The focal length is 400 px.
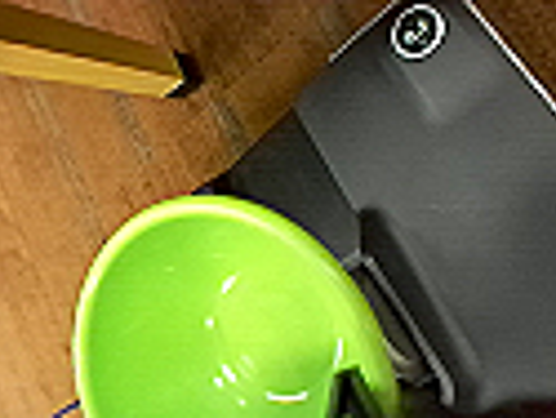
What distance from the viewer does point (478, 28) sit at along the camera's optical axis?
0.38 metres

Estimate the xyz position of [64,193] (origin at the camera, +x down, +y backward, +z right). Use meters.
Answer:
(-0.050, -1.333, -0.678)

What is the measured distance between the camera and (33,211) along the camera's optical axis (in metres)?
1.46

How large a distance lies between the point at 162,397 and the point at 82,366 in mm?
32

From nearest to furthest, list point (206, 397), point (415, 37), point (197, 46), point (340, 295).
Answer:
point (340, 295)
point (206, 397)
point (415, 37)
point (197, 46)

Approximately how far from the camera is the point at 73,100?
1.23 meters

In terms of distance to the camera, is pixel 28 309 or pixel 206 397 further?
pixel 28 309

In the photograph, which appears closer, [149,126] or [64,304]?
[149,126]

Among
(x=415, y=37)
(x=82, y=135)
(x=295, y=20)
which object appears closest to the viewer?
(x=415, y=37)

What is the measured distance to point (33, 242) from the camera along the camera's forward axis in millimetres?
1486

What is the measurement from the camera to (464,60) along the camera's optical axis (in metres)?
0.39

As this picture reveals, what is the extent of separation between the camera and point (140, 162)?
109.9 cm

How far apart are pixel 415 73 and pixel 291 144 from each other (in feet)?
0.66

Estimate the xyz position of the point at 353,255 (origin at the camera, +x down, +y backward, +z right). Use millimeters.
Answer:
(58, -491, 94)

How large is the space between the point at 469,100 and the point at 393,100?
0.261ft

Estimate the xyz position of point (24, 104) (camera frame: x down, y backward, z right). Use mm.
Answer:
(-348, -1395, -838)

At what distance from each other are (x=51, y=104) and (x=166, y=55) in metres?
0.65

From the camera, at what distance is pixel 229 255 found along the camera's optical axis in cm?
15.9

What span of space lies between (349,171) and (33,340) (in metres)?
1.59

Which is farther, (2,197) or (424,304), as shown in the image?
(2,197)

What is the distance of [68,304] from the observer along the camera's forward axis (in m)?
1.41

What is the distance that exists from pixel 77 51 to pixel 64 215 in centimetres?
80.0

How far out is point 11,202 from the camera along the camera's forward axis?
5.048 ft
